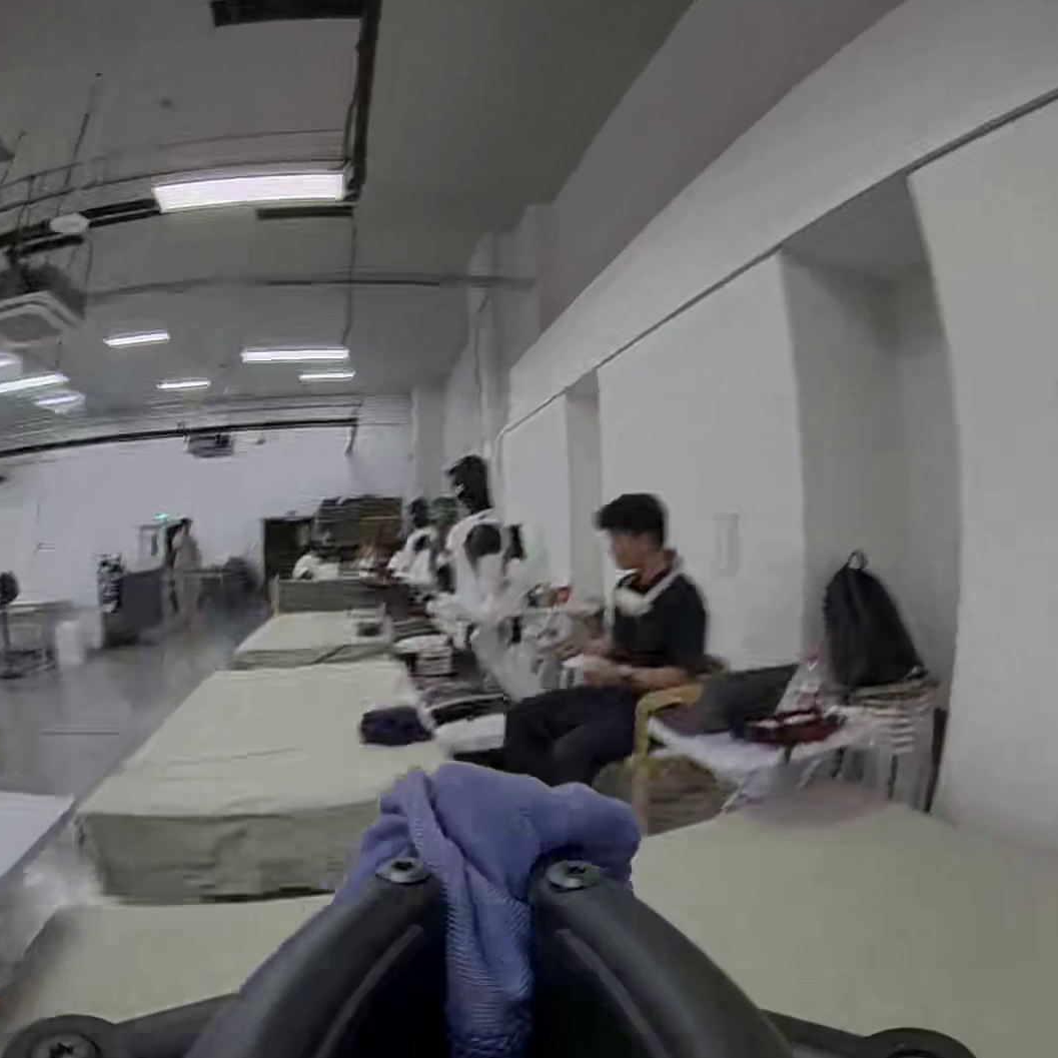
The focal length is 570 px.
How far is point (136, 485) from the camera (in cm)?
667.5
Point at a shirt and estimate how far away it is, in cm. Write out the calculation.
Position in the image: (660, 635)
Edges: (613, 615), (706, 618)
Apparent size = sqrt((706 - 613)^2 + (618 - 615)^2) = 93 px
Real size: about 33.0 cm
Depth = focal length * real size / apparent size = 570 * 33.0 / 93 = 202.3 cm
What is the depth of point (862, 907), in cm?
83.3
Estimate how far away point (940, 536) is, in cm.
192.2
